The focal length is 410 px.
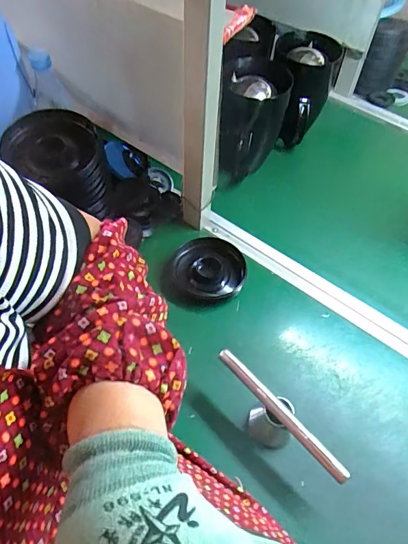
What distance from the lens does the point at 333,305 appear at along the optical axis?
0.667 m

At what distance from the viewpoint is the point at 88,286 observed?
0.318 meters

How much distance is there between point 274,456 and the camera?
0.522 m

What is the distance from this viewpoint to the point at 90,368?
0.872ft

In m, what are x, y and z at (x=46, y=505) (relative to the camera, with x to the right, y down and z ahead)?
(-0.116, 0.172, 0.304)

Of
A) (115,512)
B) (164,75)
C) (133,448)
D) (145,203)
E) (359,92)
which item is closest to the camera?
(115,512)

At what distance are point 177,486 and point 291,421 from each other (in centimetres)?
30.9

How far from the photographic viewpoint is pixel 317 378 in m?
0.595

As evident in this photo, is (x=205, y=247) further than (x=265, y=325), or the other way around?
(x=205, y=247)

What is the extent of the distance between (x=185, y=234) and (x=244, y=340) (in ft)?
0.749

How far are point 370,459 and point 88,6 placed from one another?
2.490 feet

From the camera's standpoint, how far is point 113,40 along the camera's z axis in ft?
2.083

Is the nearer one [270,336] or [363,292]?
[270,336]

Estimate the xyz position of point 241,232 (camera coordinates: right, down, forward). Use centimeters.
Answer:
(6.9, -7.1, 74.2)

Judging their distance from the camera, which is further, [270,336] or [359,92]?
[359,92]

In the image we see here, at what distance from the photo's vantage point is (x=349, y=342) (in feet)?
2.047

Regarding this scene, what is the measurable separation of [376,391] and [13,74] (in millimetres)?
712

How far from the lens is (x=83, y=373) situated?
0.268 metres

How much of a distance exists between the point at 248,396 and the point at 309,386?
3.71 inches

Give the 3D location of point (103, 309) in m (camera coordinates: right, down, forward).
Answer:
(-0.073, 0.027, 0.297)

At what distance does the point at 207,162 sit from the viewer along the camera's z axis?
631 millimetres

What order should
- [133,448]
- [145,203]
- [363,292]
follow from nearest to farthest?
[133,448] → [363,292] → [145,203]

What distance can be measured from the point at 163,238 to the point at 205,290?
12.8 cm
